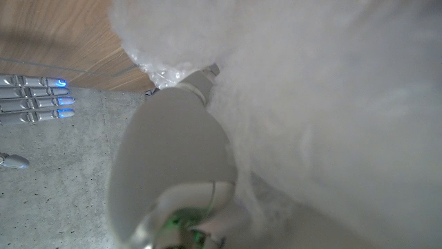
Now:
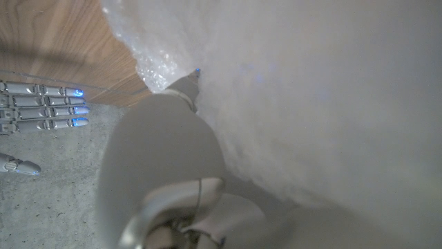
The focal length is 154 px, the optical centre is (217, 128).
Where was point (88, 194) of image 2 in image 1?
[76, 180]
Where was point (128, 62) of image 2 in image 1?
[104, 41]
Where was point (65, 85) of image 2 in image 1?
[37, 68]
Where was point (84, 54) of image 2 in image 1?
[52, 33]
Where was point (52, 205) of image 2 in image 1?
[39, 191]
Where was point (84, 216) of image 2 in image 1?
[75, 201]
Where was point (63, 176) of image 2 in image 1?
[47, 163]
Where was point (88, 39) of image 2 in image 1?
[54, 16]
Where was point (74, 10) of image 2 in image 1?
out of view
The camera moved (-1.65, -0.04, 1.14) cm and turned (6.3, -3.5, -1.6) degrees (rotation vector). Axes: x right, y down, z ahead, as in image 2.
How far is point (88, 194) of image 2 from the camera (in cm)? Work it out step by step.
In image 1: (76, 180)
Lens distortion: small, but non-square pixels can throw off triangulation
Estimated depth ≈ 64.3 cm
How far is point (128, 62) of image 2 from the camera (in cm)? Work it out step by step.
In image 1: (104, 41)
Lens distortion: small, but non-square pixels can throw off triangulation
Estimated depth ≈ 38.2 cm
